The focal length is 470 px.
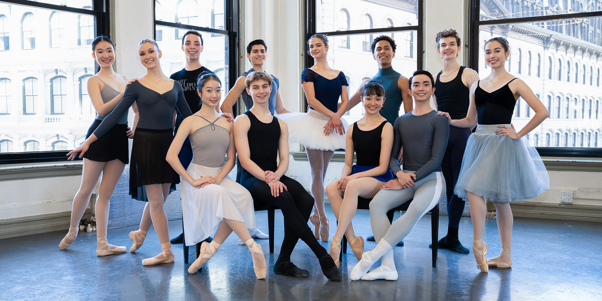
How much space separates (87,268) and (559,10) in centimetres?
474

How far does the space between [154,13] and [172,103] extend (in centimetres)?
206

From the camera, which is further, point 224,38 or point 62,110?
point 224,38

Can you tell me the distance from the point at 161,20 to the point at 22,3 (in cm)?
129

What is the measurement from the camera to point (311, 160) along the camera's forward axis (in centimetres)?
353

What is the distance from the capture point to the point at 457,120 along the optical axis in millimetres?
3213

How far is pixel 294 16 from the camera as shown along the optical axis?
5.50m

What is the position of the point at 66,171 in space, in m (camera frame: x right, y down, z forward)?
(-2.07, 0.18, 4.12)

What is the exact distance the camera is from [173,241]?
3.59 metres

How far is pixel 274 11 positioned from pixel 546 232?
3697mm

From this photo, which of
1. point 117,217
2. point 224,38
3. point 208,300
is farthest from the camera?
point 224,38

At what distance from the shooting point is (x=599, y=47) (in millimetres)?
4488

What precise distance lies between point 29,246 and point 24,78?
1.48 m

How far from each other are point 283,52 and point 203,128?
2938mm

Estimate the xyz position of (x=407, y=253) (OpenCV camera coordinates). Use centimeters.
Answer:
(75, 72, 328)

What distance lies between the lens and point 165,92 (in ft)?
9.87

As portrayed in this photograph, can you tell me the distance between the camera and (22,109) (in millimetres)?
4031

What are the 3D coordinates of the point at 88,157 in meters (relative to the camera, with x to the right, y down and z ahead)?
(-1.47, 0.05, 3.23)

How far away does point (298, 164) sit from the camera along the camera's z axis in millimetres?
5547

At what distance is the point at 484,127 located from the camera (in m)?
2.99

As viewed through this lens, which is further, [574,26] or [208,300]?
[574,26]

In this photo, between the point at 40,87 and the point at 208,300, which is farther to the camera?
the point at 40,87

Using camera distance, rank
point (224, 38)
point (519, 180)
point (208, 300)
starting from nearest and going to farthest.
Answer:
point (208, 300) < point (519, 180) < point (224, 38)
